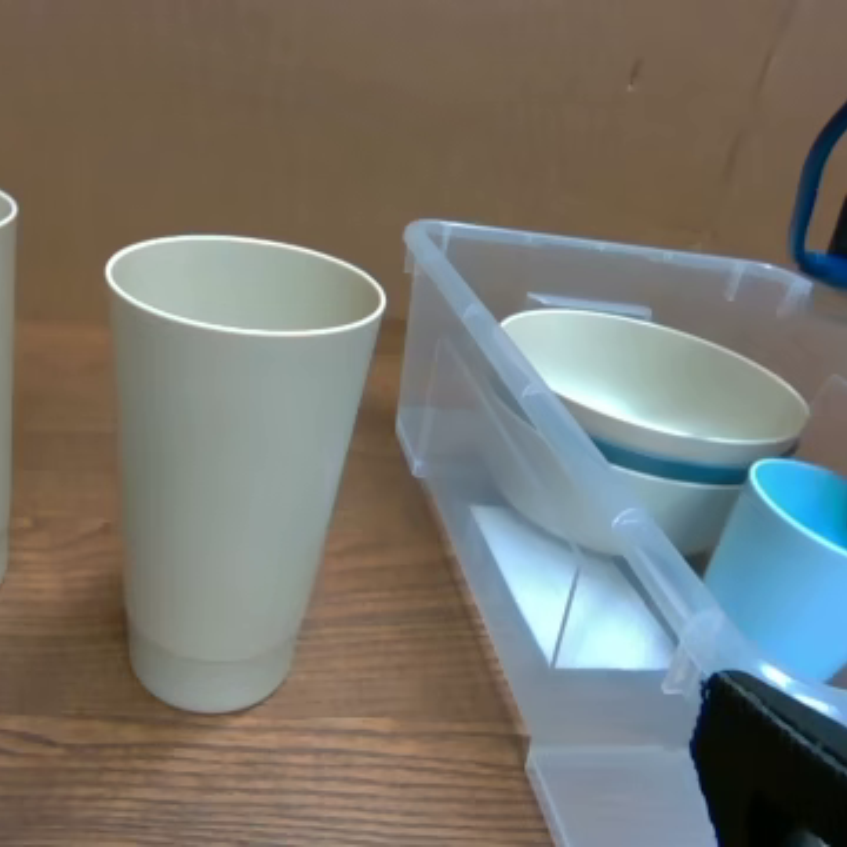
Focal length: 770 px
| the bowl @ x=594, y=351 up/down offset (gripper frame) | down by 10 cm |
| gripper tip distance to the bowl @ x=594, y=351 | 44 cm |
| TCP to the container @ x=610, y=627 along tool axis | 13 cm |
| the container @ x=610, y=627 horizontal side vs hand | right |
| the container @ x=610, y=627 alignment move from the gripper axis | right by 9 cm; down by 10 cm |
